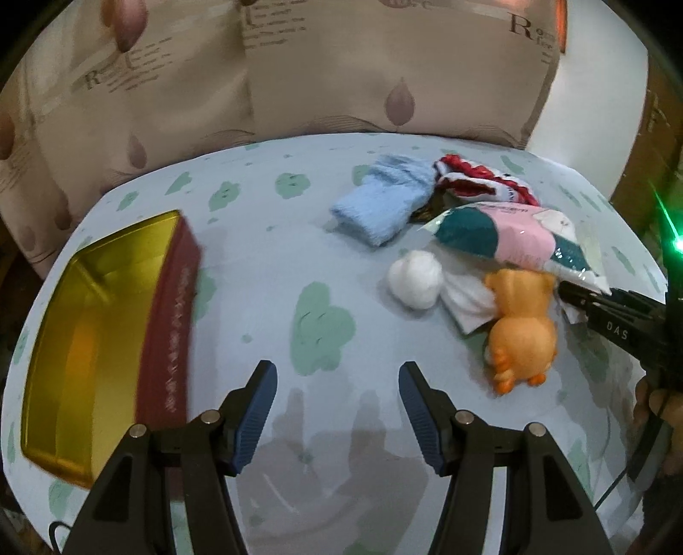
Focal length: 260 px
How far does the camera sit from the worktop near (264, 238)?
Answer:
Approx. 243 mm.
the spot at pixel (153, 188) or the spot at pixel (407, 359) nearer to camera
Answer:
The spot at pixel (407, 359).
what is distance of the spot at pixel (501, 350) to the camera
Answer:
Approx. 136 mm.
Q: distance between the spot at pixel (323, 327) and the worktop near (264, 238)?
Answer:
Approx. 115 mm.
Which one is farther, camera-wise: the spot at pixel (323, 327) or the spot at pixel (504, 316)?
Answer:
The spot at pixel (323, 327).
